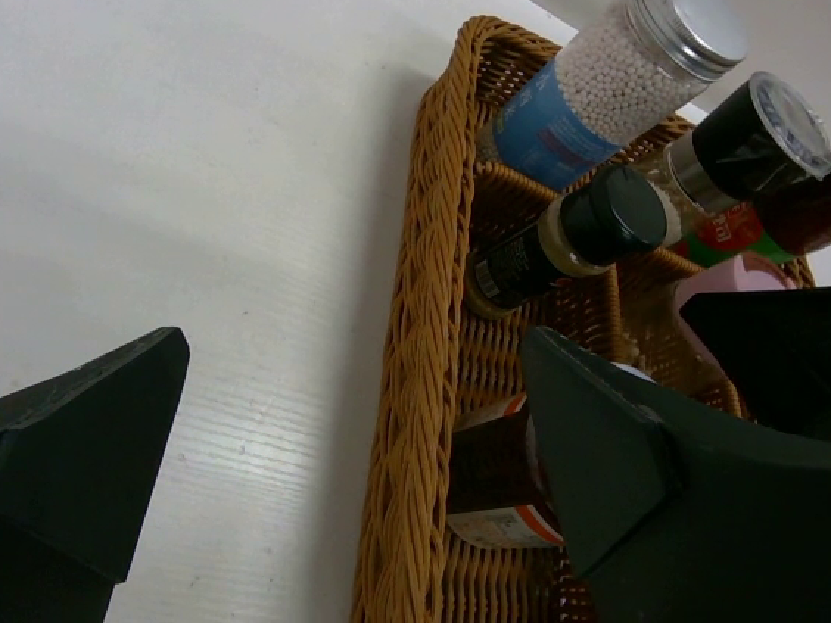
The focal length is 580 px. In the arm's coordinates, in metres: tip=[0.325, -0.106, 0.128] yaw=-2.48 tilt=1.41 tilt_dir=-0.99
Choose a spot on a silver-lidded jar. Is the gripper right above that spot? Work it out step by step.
Silver-lidded jar: at (669, 34)
Going straight down, the gripper lands at: (229, 437)
Error right in the picture ~ 0.122 m
Error up in the picture ~ 0.144 m
Picture right, in the arm's axes = (cos(yaw), sin(yaw)) = (cos(-2.48), sin(-2.48)) = (-0.789, -0.614)
Picture up, in the arm's axes = (-sin(yaw), cos(yaw)) = (0.614, -0.789)
Move = error right * picture right + error up * picture up = 0.122 * (-0.789, -0.614) + 0.144 * (0.614, -0.789) = (-0.008, -0.189) m
New position = tip + move = (0.325, -0.106) + (-0.008, -0.189) = (0.317, -0.295) m
Length of the move = sqrt((-0.008)**2 + (-0.189)**2) = 0.189 m
Lined up (within 0.02 m)? 0.189 >= 0.02, so no
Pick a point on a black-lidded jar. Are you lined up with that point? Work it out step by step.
Black-lidded jar: at (610, 218)
Going straight down, the gripper lands at: (229, 437)
Error right in the picture ~ 0.115 m
Error up in the picture ~ 0.076 m
Picture right, in the arm's axes = (cos(yaw), sin(yaw)) = (cos(-2.48), sin(-2.48)) = (-0.789, -0.614)
Picture up, in the arm's axes = (-sin(yaw), cos(yaw)) = (0.614, -0.789)
Move = error right * picture right + error up * picture up = 0.115 * (-0.789, -0.614) + 0.076 * (0.614, -0.789) = (-0.044, -0.131) m
New position = tip + move = (0.325, -0.106) + (-0.044, -0.131) = (0.281, -0.237) m
Length of the move = sqrt((-0.044)**2 + (-0.131)**2) = 0.138 m
Lined up (within 0.02 m)? 0.138 >= 0.02, so no
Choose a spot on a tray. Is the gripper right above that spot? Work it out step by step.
Tray: at (450, 361)
Going straight down, the gripper lands at: (229, 437)
Error right in the picture ~ 0.072 m
Error up in the picture ~ 0.025 m
Picture right, in the arm's axes = (cos(yaw), sin(yaw)) = (cos(-2.48), sin(-2.48)) = (-0.789, -0.614)
Picture up, in the arm's axes = (-sin(yaw), cos(yaw)) = (0.614, -0.789)
Move = error right * picture right + error up * picture up = 0.072 * (-0.789, -0.614) + 0.025 * (0.614, -0.789) = (-0.041, -0.064) m
New position = tip + move = (0.325, -0.106) + (-0.041, -0.064) = (0.284, -0.170) m
Length of the move = sqrt((-0.041)**2 + (-0.064)**2) = 0.076 m
Lined up (within 0.02 m)? 0.076 >= 0.02, so no
